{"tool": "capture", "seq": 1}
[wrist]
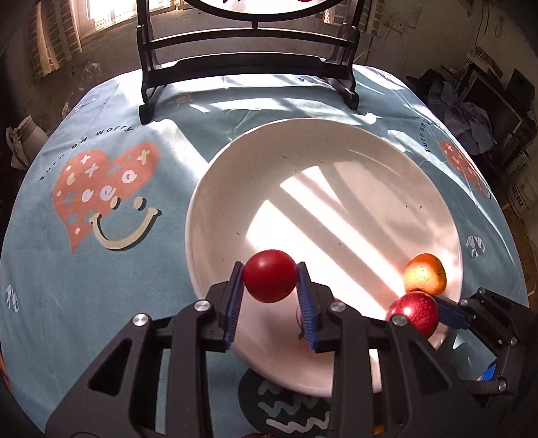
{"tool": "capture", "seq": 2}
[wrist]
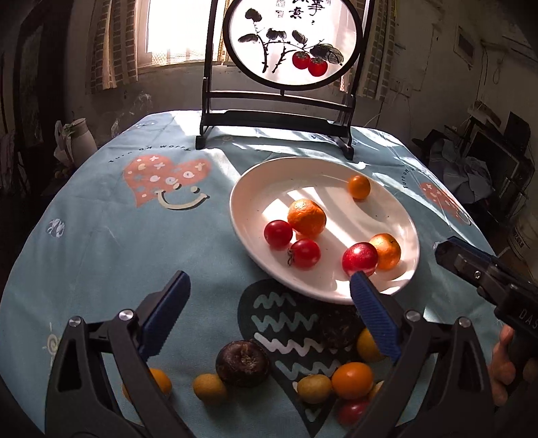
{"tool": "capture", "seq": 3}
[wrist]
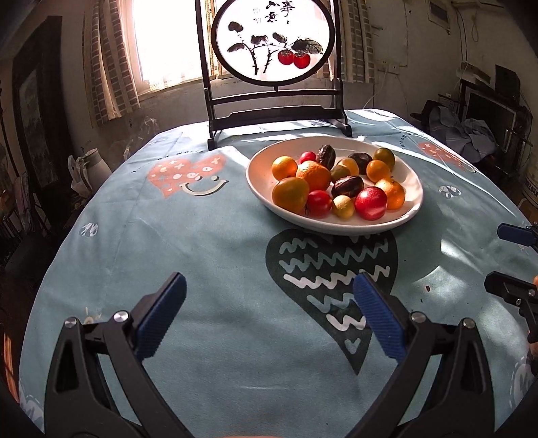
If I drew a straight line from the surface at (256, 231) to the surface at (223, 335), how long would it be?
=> Approx. 123 mm.
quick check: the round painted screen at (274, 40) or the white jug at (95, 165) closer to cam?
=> The round painted screen.
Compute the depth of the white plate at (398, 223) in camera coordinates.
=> Approx. 186 mm.
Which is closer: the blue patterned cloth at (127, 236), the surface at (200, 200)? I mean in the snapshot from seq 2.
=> The blue patterned cloth at (127, 236).
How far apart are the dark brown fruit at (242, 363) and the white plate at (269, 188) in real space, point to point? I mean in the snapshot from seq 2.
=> Approx. 233 mm.
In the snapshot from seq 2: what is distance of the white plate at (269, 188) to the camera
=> Approx. 304 mm.
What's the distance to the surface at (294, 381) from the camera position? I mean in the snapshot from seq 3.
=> Approx. 120 mm.
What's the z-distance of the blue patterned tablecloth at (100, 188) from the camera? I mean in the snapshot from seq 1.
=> Approx. 171 mm.
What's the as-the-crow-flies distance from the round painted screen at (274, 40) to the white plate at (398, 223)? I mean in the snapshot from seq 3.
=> Approx. 488 mm.
